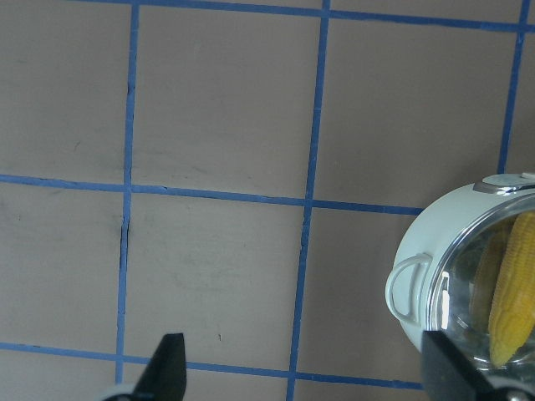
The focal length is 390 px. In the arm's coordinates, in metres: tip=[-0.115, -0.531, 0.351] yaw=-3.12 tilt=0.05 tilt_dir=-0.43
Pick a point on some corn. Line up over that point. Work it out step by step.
Corn: pixel (512, 319)
Going straight down, the gripper lands at: (290, 222)
Error right in the image ≈ 0.241 m
Error up in the image ≈ -0.096 m
Image right, in the arm's axes = (cos(yaw), sin(yaw)) = (cos(-3.12), sin(-3.12)) = (-1.000, -0.022)
Image up, in the arm's axes = (-sin(yaw), cos(yaw)) = (0.022, -1.000)
Move = error right × image right + error up × image up = 0.241 × (-1.000, -0.022) + (-0.096) × (0.022, -1.000) = (-0.243, 0.091) m
New position = tip + move = (-0.115, -0.531) + (-0.243, 0.091) = (-0.358, -0.440) m
Distance to move = √((-0.243)² + 0.091²) = 0.259 m
Lined up before the move (within 0.02 m)? 0.259 ≥ 0.02, so no
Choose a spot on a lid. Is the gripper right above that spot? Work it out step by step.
Lid: pixel (465, 301)
Going straight down, the gripper lands at: (290, 222)
Error right in the image ≈ 0.214 m
Error up in the image ≈ -0.095 m
Image right, in the arm's axes = (cos(yaw), sin(yaw)) = (cos(-3.12), sin(-3.12)) = (-1.000, -0.022)
Image up, in the arm's axes = (-sin(yaw), cos(yaw)) = (0.022, -1.000)
Move = error right × image right + error up × image up = 0.214 × (-1.000, -0.022) + (-0.095) × (0.022, -1.000) = (-0.216, 0.090) m
New position = tip + move = (-0.115, -0.531) + (-0.216, 0.090) = (-0.331, -0.441) m
Distance to move = √((-0.216)² + 0.090²) = 0.234 m
Lined up (within 0.02 m)? 0.234 ≥ 0.02, so no
